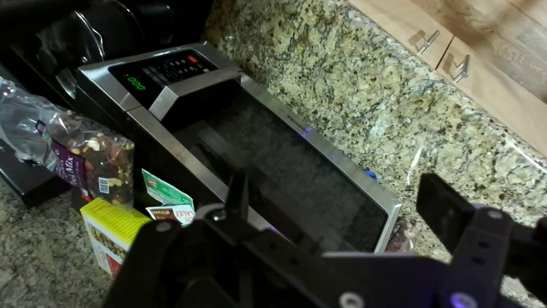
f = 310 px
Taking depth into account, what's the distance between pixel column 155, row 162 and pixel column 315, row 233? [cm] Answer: 26.2 cm
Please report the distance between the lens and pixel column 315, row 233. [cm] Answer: 49.5 cm
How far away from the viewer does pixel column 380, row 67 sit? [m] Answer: 0.519 m
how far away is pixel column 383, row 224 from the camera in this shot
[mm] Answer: 508 mm
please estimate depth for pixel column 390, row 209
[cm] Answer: 53.2 cm
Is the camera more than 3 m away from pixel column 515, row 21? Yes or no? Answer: No
